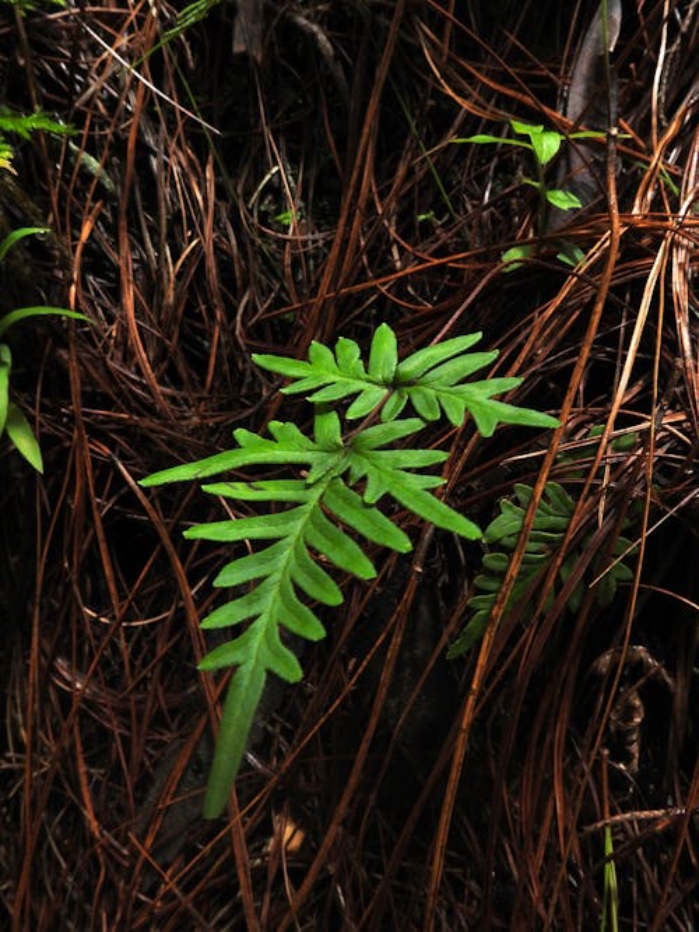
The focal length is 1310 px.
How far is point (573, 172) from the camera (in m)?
0.309
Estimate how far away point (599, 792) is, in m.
0.284
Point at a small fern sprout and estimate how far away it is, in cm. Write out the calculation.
Pixel: (330, 500)
Opposite edges: (204, 815), (456, 337)
Size in the image = sqrt((456 - 204)^2 + (815 - 337)^2) = 540 px
Real size: about 10.0 cm
Depth = focal length * real size / size in the image = 1310 * 10.0 / 540 = 24.3 cm
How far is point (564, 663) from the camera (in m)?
0.279
